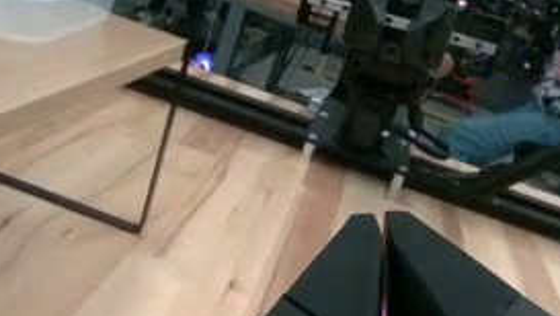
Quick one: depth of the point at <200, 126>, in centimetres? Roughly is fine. 73
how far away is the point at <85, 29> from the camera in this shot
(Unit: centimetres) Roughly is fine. 38
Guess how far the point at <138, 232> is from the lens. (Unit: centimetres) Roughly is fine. 48
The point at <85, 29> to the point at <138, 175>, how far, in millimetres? 213
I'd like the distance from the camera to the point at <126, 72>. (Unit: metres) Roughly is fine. 0.36
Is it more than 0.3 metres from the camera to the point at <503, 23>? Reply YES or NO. YES
